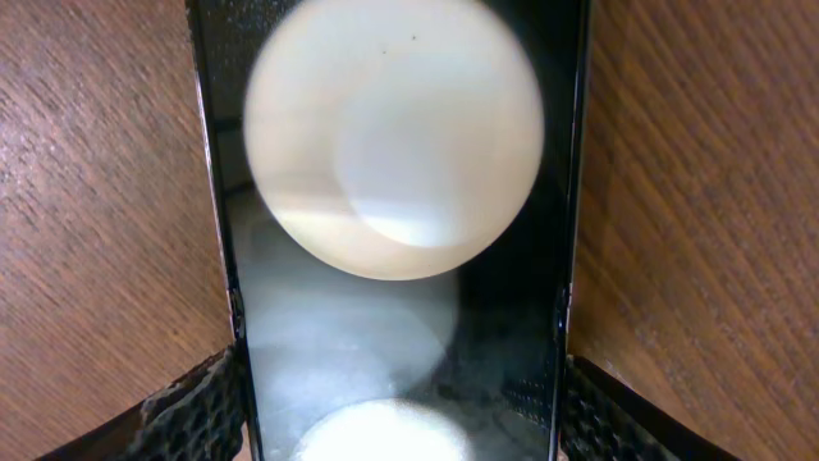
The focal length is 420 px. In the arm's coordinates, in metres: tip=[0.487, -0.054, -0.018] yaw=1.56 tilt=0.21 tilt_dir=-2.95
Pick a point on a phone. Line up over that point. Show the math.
Phone: at (433, 351)
Spot straight below the gripper: (406, 378)
Error right in the picture ≈ 0.006 m
Error up in the picture ≈ 0.008 m
Picture right, in the arm's axes = (cos(yaw), sin(yaw)) = (cos(1.56), sin(1.56)) = (0.011, 1.000)
Picture up, in the arm's axes = (-sin(yaw), cos(yaw)) = (-1.000, 0.011)
Move = error right * picture right + error up * picture up = 0.006 * (0.011, 1.000) + 0.008 * (-1.000, 0.011) = (-0.008, 0.006) m
New position = tip + move = (0.487, -0.054) + (-0.008, 0.006) = (0.479, -0.048) m
Length of the move = sqrt((-0.008)^2 + 0.006^2) = 0.010 m
Lined up already (within 0.02 m)? 0.010 < 0.02, so yes
